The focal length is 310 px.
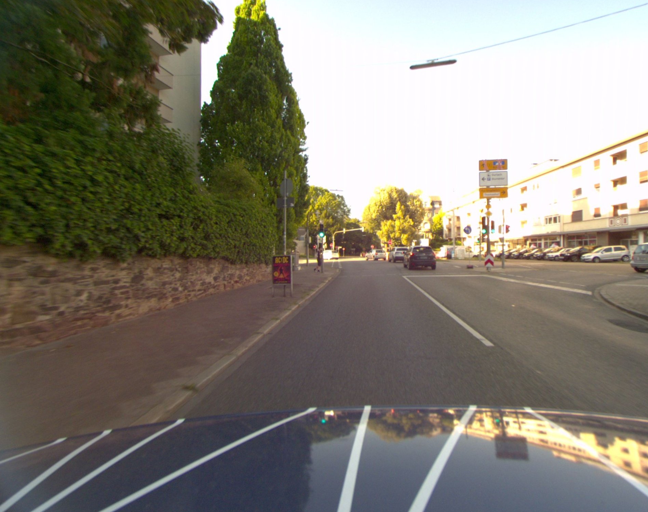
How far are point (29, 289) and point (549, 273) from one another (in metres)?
19.8

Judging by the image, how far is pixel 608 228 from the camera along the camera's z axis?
28477 mm

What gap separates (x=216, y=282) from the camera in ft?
33.7

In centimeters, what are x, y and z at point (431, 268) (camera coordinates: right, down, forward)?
(729, 80, 1976)

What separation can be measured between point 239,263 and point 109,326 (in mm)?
5270

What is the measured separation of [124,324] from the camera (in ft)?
22.3

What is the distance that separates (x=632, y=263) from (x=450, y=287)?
10399 mm

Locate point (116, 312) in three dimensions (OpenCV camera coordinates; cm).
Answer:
(-386, 107, 664)

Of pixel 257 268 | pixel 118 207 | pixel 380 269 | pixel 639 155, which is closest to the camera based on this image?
pixel 118 207

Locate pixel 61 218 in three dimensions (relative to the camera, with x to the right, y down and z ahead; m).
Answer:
(-3.79, -0.56, 5.23)

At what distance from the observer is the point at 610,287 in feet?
34.3

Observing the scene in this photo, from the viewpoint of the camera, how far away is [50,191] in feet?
16.4

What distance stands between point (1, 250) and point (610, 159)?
1750 inches

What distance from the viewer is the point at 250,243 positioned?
39.0 ft

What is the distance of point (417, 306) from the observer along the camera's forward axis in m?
8.34

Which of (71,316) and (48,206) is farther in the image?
(71,316)

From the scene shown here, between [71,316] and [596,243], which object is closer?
[71,316]

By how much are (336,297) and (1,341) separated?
775cm

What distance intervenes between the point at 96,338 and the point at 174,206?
3027 mm

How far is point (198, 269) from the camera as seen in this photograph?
9.31 m

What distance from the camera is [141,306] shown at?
23.7 ft

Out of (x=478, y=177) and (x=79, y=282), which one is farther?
(x=478, y=177)

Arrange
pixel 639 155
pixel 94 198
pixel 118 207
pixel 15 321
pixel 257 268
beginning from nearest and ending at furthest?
pixel 15 321
pixel 94 198
pixel 118 207
pixel 257 268
pixel 639 155
